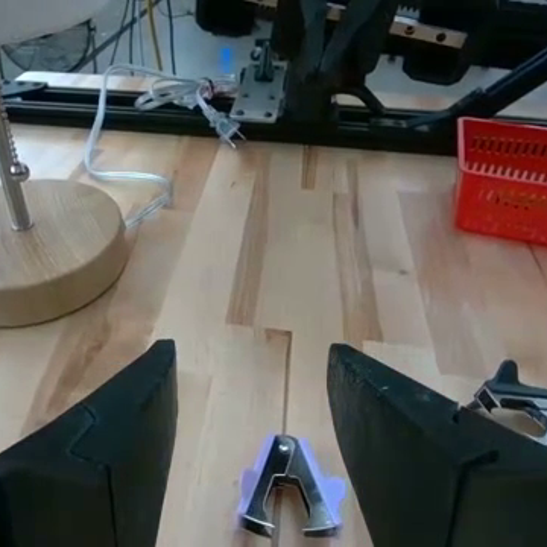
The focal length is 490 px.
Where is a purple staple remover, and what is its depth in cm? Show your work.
Pixel: (284, 465)
Opposite edges: (242, 482), (344, 492)
Apparent size = sqrt((344 - 242)^2 + (492 - 482)^2) = 102 px
True size: about 4.6 cm
Distance from the camera = focal length * true size / apparent size = 490 * 4.6 / 102 = 22.1 cm
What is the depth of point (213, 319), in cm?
32.8
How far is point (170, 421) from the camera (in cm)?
9.7
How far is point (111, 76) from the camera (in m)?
0.628
